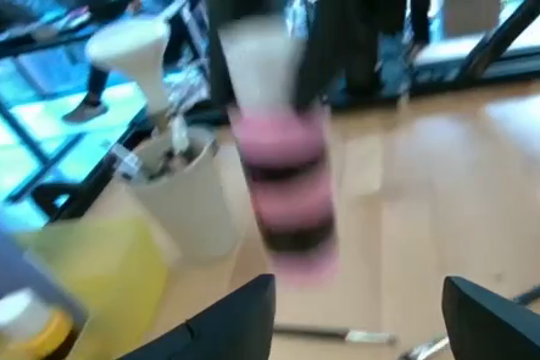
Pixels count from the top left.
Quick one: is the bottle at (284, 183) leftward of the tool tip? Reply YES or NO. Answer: YES
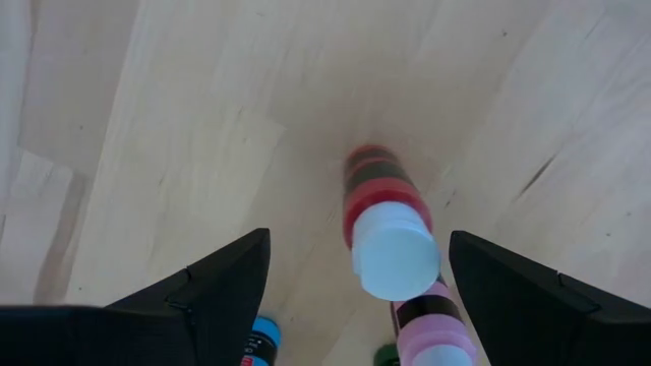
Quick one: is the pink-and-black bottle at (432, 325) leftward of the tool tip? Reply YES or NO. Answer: NO
